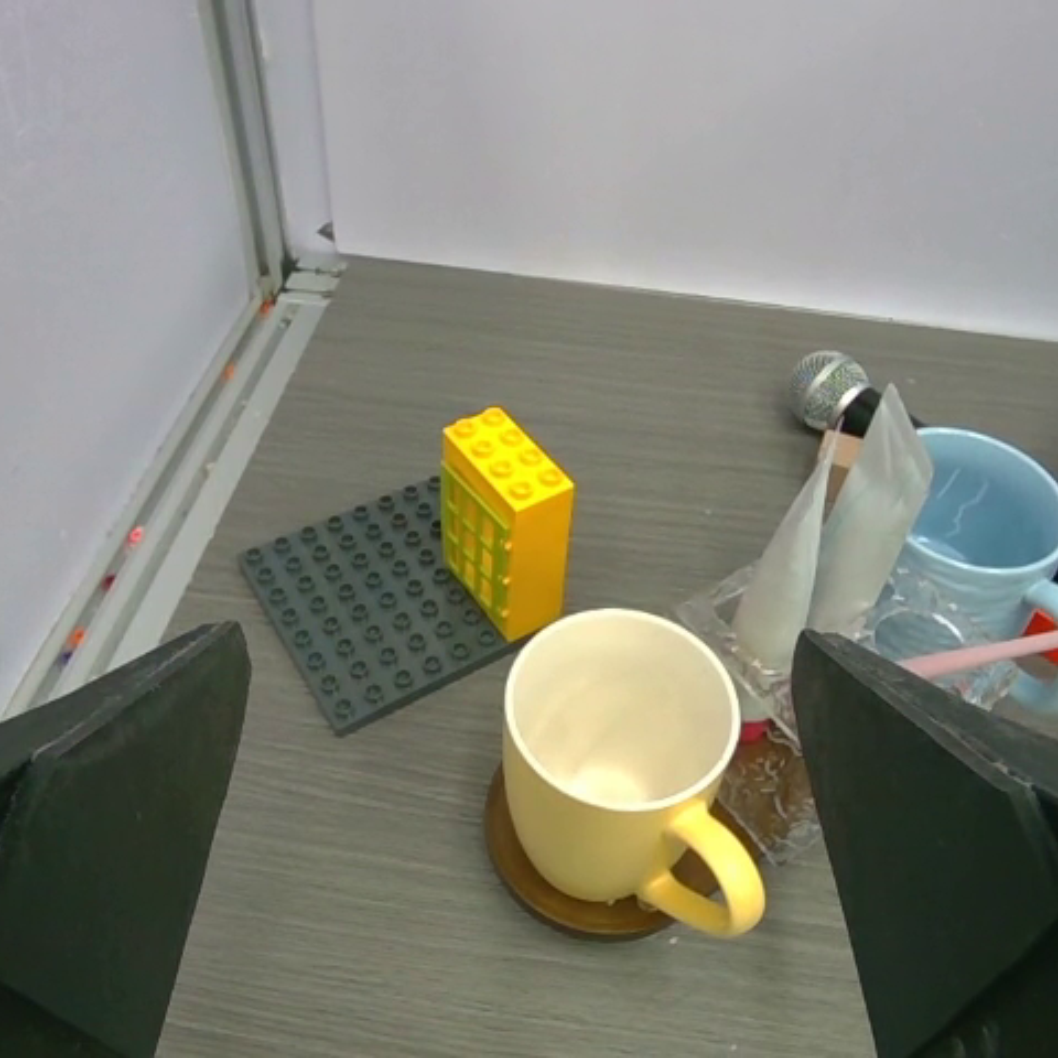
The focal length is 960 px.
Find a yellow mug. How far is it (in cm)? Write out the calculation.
Position in the image: (620, 737)
Endpoints: (603, 611), (642, 899)
Size in the image = √((642 − 603)² + (899 − 611)²) = 291 px
Physical size ≈ 10.9 cm
Depth = focal length × physical size ÷ size in the image = 960 × 10.9 ÷ 291 = 36.0 cm
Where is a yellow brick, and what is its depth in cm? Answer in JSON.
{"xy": [503, 479], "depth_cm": 42.9}
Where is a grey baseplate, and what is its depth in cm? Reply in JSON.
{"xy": [380, 622], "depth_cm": 49.2}
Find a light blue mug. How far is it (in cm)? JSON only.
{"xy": [990, 534], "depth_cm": 47.0}
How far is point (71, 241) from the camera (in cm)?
51.4
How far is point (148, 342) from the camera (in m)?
0.611
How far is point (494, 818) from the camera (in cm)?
40.3
